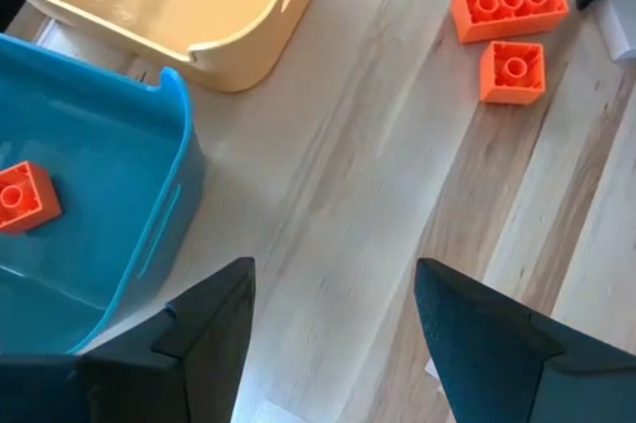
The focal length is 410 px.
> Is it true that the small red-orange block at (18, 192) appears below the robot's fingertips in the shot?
no
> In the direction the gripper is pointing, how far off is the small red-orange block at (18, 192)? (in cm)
approximately 13.4 cm
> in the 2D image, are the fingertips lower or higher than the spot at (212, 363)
higher
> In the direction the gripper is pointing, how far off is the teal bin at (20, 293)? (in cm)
approximately 10.8 cm
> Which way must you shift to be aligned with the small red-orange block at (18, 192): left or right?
left
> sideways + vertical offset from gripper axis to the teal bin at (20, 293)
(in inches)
left by 7.0 in, down by 2.9 in
